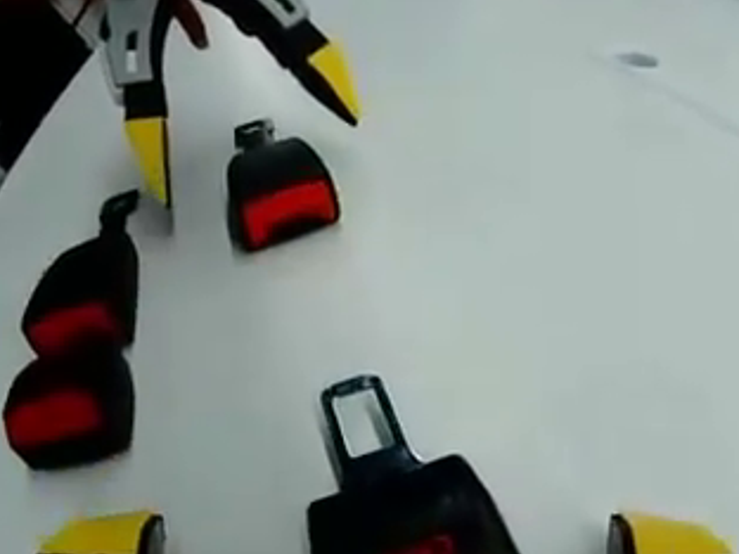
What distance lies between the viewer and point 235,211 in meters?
0.237

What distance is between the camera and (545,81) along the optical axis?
1.197 feet

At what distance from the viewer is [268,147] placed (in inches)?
10.33

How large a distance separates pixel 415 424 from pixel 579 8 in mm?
633

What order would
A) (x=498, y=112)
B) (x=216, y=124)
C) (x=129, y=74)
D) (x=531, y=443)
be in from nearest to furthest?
(x=531, y=443), (x=129, y=74), (x=498, y=112), (x=216, y=124)

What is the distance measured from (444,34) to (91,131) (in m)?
0.397

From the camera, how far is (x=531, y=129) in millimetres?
302

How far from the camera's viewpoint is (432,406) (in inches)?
6.45

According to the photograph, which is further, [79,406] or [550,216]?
[550,216]

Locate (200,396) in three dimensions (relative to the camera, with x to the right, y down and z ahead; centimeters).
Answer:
(-6.5, 4.5, 18.1)

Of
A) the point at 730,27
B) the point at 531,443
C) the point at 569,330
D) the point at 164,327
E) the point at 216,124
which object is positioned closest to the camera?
the point at 531,443

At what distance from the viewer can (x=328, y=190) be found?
0.238 meters

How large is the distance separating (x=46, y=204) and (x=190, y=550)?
1.099 ft

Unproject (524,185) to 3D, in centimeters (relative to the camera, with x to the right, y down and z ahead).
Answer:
(8.2, -4.9, 25.4)

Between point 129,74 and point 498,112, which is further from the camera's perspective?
point 498,112

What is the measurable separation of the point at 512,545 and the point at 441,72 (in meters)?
0.385

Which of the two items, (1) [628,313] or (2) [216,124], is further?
(2) [216,124]

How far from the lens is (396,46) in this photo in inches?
18.94

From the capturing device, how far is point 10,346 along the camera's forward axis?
8.78 inches

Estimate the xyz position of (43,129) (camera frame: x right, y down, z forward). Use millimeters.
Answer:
(-429, -202, 544)

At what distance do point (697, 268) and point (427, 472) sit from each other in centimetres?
16.1

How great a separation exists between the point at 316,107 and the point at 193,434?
0.284 metres

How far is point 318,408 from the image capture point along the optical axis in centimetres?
17.0
